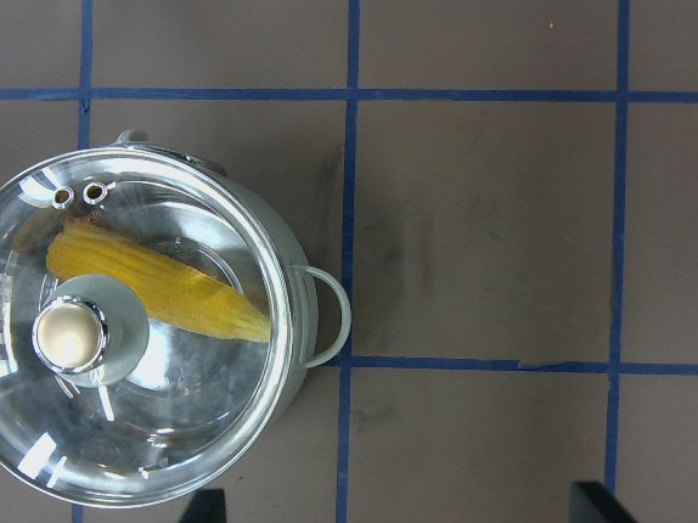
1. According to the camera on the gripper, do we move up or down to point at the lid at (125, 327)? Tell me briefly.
Direction: up.
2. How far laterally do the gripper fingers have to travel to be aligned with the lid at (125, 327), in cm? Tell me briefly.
That's 14.6 centimetres to the left.
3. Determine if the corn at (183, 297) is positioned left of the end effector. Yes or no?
yes
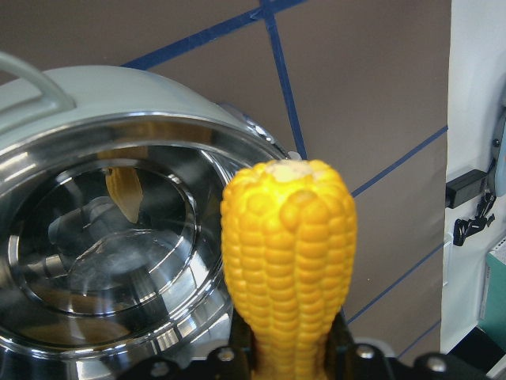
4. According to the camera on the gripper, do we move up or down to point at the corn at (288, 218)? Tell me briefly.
Direction: up.
